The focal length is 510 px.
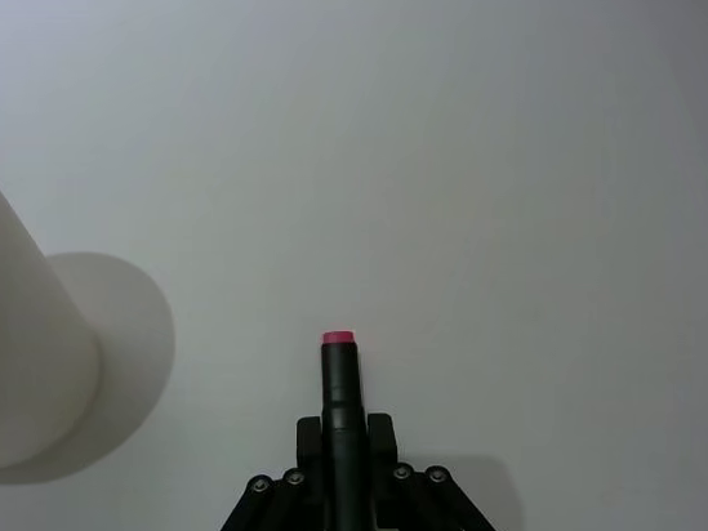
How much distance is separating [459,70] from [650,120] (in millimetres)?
107

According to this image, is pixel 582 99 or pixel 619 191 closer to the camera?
pixel 619 191

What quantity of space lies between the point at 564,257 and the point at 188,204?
0.177 metres

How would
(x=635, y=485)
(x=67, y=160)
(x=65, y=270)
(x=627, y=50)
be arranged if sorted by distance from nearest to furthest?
(x=635, y=485) → (x=65, y=270) → (x=67, y=160) → (x=627, y=50)

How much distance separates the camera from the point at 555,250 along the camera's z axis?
239mm

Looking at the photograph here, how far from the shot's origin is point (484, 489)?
18.5 centimetres

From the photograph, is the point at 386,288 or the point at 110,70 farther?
the point at 110,70

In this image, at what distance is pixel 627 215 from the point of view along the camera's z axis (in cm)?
25.2

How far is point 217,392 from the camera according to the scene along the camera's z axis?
0.648ft

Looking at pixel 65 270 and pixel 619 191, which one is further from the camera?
pixel 619 191

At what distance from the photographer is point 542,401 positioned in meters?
0.203

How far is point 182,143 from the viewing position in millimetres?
258

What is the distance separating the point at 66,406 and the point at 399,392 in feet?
0.399

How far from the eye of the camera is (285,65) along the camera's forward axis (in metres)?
0.291

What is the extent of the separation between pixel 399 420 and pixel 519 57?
227 millimetres

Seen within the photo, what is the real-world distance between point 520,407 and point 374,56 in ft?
0.688

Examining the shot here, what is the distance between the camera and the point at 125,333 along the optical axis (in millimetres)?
207

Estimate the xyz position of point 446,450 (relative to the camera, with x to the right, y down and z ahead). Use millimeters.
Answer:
(35, 70, 191)

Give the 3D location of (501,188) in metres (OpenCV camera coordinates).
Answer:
(0.073, -0.038, 0.256)

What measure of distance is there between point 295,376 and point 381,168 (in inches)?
4.53

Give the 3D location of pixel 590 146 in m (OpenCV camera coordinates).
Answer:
(0.124, -0.063, 0.273)

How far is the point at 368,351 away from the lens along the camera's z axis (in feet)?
0.687

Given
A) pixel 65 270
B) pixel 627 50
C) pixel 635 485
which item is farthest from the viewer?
pixel 627 50
